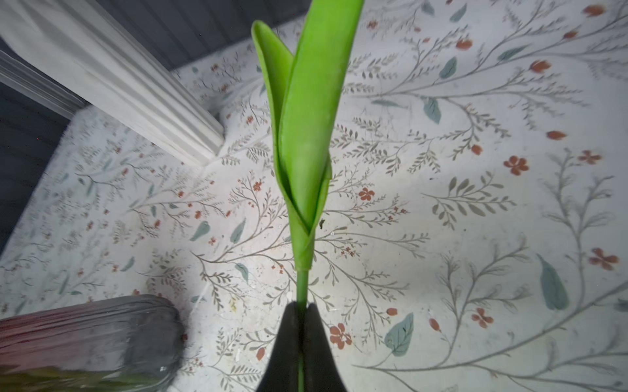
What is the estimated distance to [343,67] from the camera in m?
0.073

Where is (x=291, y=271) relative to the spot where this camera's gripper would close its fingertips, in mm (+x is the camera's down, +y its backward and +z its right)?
(29, -136, -10)

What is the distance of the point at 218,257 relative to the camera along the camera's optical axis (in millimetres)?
270

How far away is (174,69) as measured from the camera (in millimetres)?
500

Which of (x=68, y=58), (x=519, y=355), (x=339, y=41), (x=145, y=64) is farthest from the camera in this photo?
(x=145, y=64)

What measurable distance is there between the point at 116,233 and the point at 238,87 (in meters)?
0.304

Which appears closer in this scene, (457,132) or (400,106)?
(457,132)

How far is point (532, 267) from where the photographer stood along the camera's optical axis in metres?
0.163

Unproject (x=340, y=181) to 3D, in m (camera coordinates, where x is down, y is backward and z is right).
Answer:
(-0.009, -0.247, 0.043)

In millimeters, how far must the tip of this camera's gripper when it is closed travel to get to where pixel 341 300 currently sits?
123

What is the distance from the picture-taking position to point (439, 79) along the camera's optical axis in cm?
24.8

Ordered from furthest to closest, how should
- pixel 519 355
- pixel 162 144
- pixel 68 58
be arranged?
pixel 162 144, pixel 68 58, pixel 519 355

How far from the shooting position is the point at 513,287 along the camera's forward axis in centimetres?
16.3

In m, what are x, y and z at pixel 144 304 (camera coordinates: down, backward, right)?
(0.111, -0.230, -0.165)

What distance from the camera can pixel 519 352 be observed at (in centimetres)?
15.0

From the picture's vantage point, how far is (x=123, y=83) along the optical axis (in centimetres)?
22.4

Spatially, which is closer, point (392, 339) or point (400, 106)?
point (392, 339)

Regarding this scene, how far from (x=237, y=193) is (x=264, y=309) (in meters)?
0.140

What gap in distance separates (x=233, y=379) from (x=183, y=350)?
0.071 m

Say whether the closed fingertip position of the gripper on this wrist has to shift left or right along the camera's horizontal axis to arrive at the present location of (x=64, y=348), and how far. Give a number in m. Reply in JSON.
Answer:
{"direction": "left", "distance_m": 0.172}

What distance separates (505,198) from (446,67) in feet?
0.505

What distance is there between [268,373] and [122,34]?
0.991ft

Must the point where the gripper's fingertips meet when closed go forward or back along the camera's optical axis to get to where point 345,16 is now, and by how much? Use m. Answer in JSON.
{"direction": "back", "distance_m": 0.027}

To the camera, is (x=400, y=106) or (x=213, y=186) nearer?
(x=400, y=106)

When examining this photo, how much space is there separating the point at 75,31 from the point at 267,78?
222 mm

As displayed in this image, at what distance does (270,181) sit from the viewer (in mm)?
283

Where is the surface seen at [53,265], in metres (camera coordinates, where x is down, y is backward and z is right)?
(0.125, -0.391, -0.444)
